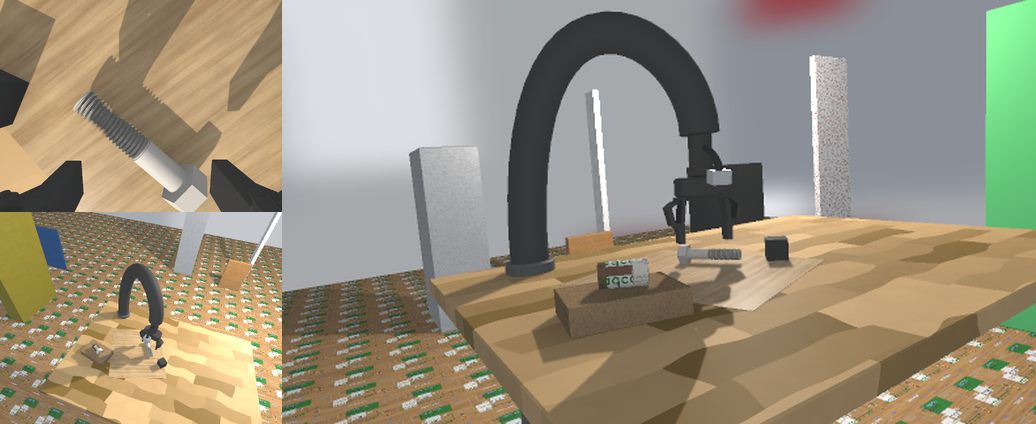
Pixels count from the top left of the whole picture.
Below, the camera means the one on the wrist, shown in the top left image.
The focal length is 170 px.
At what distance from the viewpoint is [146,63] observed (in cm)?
13.5

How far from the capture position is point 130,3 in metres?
0.129

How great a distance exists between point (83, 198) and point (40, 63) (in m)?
0.117

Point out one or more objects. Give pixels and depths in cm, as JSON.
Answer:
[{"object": "bolt", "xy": [148, 155], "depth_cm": 11.9}]

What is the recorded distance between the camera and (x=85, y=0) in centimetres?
12.7

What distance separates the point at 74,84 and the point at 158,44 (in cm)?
7.3

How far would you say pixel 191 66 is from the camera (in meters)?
0.136

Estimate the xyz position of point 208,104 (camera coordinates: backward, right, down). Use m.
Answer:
(-0.141, 0.056, -0.001)

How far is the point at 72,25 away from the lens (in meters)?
0.129

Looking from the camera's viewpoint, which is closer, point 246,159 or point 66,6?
point 66,6

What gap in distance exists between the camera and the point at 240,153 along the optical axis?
0.484 ft

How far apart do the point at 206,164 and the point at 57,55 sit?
0.152 meters

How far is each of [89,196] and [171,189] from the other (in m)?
0.074

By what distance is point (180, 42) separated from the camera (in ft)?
0.438

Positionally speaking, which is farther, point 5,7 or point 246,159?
point 246,159

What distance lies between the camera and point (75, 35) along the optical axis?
13.1cm

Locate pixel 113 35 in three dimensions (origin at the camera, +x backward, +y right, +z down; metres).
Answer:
(-0.131, -0.021, -0.054)
